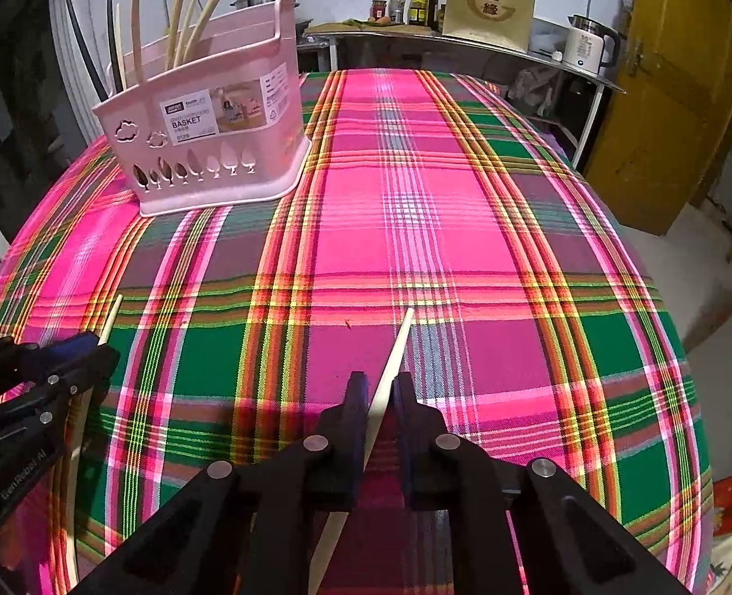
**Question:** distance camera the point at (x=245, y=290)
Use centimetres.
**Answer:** roughly 15.6 cm

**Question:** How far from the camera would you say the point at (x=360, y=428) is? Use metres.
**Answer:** roughly 0.087 m

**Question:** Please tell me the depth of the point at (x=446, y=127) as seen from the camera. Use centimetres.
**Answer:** roughly 26.8 cm

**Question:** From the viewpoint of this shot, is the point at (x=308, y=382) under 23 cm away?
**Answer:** yes

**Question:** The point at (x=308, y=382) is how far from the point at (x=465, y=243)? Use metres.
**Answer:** roughly 0.114 m

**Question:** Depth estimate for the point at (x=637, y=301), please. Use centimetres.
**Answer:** roughly 14.2 cm

